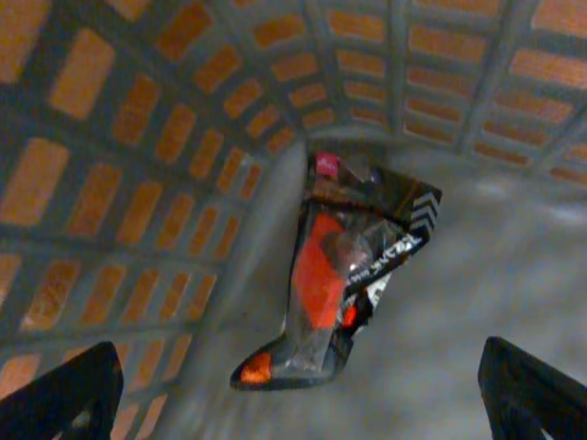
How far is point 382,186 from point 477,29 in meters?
0.086

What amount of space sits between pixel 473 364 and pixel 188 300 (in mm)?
156

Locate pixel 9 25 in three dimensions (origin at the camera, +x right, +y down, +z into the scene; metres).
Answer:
(-0.077, -0.053, 0.108)

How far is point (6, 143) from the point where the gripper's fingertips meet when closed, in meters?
0.106

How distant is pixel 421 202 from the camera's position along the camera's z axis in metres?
0.198

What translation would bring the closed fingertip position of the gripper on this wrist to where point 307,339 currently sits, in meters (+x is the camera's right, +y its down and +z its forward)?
(0.006, 0.025, 0.101)

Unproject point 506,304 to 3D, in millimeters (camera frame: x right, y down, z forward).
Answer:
(110, 44, 202)

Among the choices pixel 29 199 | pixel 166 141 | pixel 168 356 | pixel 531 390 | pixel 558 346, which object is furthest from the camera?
pixel 168 356

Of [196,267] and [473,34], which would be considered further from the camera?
[196,267]

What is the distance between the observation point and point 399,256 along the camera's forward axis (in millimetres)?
195

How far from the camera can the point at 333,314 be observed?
7.67 inches

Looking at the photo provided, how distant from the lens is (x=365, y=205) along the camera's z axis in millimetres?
199

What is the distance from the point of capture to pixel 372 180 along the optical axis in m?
0.203

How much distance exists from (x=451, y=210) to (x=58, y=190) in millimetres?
186

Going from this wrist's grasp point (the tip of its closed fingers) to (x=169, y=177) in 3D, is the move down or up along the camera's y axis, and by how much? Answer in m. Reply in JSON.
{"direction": "up", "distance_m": 0.053}

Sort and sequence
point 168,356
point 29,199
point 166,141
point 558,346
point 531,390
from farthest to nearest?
1. point 168,356
2. point 558,346
3. point 166,141
4. point 29,199
5. point 531,390

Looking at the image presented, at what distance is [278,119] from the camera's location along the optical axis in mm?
220

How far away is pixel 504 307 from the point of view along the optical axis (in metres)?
0.202

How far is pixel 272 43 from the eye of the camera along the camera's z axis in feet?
0.576

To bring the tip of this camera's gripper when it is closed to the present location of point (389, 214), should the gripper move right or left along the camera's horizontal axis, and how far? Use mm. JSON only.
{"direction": "right", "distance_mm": 46}

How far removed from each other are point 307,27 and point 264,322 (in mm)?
160

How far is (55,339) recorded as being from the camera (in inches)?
6.21

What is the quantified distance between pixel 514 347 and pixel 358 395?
15.1 cm

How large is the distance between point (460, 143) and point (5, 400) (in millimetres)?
204

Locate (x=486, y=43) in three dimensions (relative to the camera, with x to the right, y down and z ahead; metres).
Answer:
(0.068, -0.062, 0.137)

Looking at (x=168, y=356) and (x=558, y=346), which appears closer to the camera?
(x=558, y=346)
